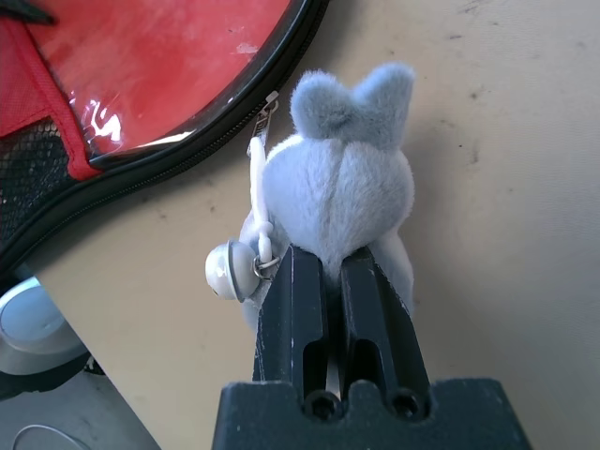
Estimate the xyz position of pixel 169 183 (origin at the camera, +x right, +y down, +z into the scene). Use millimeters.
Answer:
(-62, -21, 181)

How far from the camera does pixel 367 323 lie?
7.9 cm

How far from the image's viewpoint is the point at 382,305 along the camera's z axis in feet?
0.275

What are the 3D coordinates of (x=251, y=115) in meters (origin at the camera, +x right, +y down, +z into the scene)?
(-0.019, -0.048, 0.161)

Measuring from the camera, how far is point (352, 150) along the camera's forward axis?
9.9cm

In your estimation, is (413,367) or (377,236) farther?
(377,236)

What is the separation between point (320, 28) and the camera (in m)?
0.165

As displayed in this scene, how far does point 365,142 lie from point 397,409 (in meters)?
0.067

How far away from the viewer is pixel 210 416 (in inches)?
6.63

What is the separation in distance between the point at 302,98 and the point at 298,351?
64 mm

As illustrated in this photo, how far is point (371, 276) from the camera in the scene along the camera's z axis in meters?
0.091

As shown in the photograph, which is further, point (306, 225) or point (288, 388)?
point (306, 225)

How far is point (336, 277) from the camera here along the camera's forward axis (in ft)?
0.318

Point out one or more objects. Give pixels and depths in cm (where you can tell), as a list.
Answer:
- white cord (257,183)
- plush toy (347,192): 9.7 cm

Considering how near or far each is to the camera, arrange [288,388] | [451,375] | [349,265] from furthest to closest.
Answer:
[451,375], [349,265], [288,388]

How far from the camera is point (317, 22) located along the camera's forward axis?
15.6 centimetres
